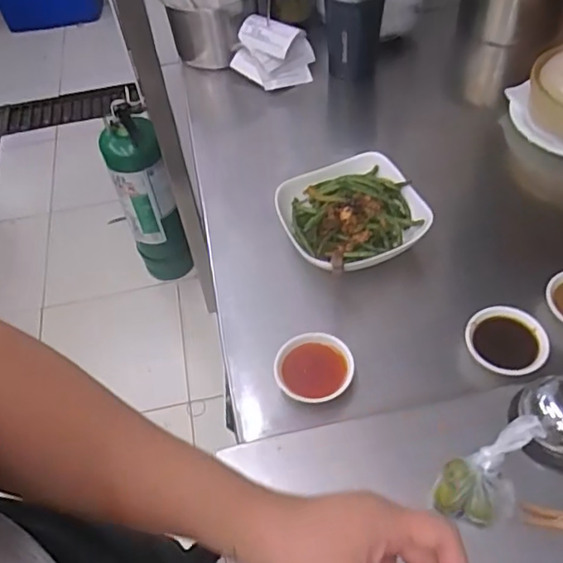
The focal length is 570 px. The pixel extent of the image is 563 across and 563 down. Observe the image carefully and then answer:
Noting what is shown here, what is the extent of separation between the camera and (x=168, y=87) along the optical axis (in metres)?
1.096

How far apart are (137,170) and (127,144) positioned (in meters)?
0.055

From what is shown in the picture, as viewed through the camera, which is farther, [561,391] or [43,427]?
[561,391]

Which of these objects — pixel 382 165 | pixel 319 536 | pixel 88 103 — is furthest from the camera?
pixel 88 103

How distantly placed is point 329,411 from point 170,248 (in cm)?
94.8

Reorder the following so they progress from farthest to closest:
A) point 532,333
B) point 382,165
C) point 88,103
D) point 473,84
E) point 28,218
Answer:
point 88,103, point 28,218, point 473,84, point 382,165, point 532,333

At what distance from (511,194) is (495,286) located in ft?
0.399

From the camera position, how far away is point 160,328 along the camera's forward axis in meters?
1.736

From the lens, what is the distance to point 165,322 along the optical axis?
172.6cm

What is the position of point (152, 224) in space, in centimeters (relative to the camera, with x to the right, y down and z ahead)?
(-30.0, -13.2, 133.4)

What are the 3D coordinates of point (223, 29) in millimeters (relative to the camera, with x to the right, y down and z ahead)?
(-84, -366, 831)

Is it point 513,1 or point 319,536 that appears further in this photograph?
point 513,1

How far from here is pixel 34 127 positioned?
2.193 metres

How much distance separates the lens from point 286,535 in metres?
0.327

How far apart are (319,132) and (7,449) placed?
755mm

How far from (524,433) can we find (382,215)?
273mm

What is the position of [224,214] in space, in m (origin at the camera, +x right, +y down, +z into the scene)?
(-0.113, -0.134, 1.135)

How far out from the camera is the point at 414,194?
62.9 cm

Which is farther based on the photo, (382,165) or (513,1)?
(513,1)

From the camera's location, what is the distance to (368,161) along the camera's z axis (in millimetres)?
672

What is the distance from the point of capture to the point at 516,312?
554 mm

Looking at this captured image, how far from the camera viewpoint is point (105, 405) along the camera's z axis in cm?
34.0

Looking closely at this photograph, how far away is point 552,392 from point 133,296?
4.649 ft
